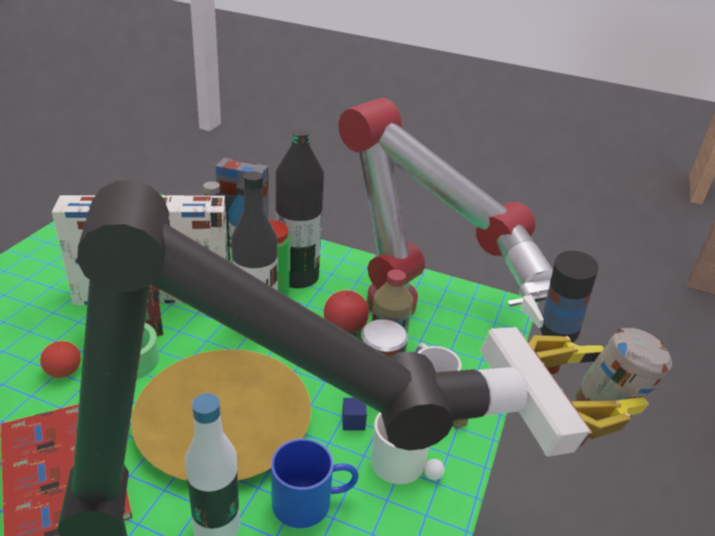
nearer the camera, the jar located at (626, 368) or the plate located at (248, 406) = jar
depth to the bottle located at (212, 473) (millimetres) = 745
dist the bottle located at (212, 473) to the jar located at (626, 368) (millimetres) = 466
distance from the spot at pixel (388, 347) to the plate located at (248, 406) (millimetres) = 240
